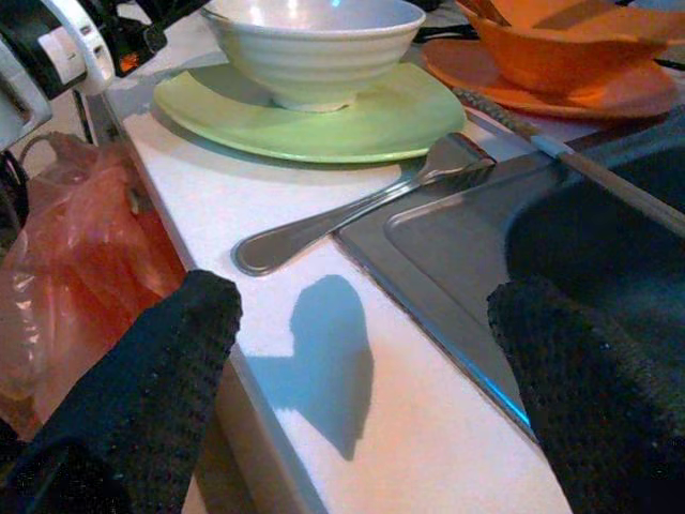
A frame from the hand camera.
Operator: Depth to the green plate @ (321, 123), please. Give it in mm. A rough figure will do. Number only.
Robot: 305
Operator: What distance is the point at (336, 217) from the camera at? Give it in mm. A rough figure will do. Number only.
Robot: 219
Operator: Measure how far the green plate @ (321, 123) and the point at (624, 25) are from each other. Give it in mm. A rough figure will do. Number only.
Robot: 311
Operator: Am I right that the point at (628, 136) is closer to the camera than the point at (624, 25), or not? True or false?
Robot: true
Operator: Hey, which is nearer the camera, the fork @ (354, 210) or the point at (167, 328)?
Robot: point at (167, 328)
Operator: In three-dimensional space, how far apart are the point at (336, 217) and the fork @ (354, 210)? Give it in mm. A rough figure will do. Number only.
Robot: 11
Operator: Which sits in front relative to the camera, the point at (368, 38) or the point at (393, 470)?
Robot: point at (393, 470)
Operator: The point at (437, 428) to the point at (167, 328), how far? Give it in mm. A rough figure will do. Number only.
Robot: 101
